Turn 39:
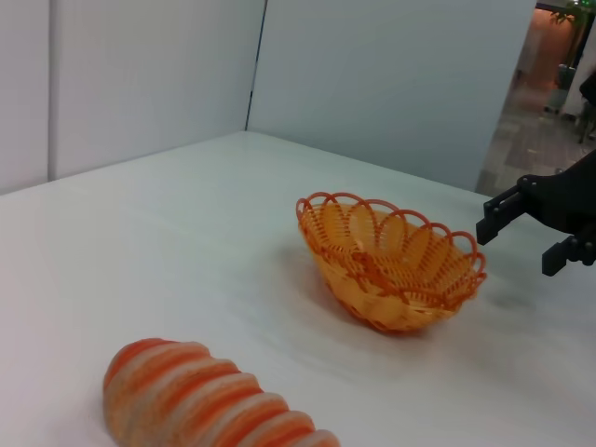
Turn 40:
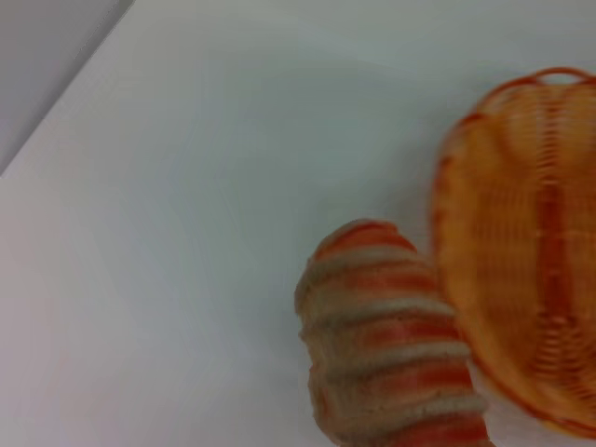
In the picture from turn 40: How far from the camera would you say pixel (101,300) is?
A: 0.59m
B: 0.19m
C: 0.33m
C
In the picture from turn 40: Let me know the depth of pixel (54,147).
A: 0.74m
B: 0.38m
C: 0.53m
B
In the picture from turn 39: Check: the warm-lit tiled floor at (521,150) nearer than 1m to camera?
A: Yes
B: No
B
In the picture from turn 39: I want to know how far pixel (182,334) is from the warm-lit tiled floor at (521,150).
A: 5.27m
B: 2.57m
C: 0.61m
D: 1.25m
B
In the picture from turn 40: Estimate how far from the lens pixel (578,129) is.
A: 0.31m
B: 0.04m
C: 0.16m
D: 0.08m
A
